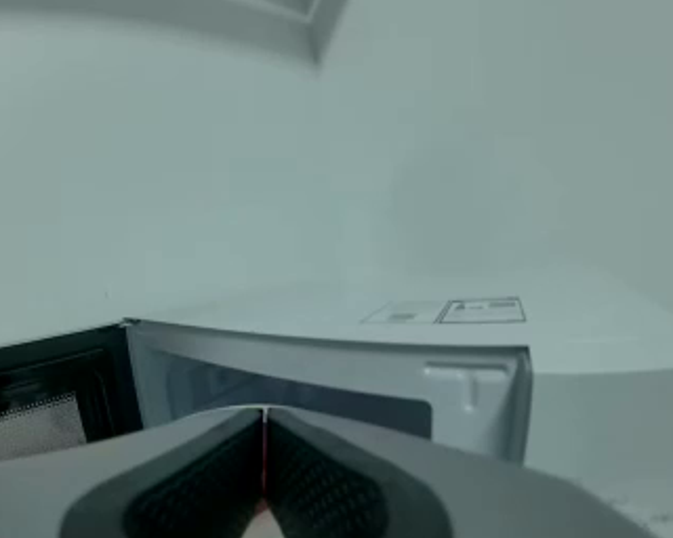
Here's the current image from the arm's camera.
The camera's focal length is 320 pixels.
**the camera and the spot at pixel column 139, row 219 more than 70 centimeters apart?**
no

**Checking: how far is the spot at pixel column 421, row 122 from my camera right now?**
approx. 63.4 centimeters

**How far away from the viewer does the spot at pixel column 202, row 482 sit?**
approx. 7.1 centimeters

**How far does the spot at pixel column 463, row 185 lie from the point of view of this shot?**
approx. 59.2 centimeters

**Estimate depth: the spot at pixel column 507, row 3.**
approx. 45.8 centimeters

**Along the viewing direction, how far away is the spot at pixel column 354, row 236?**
approx. 79.8 centimeters

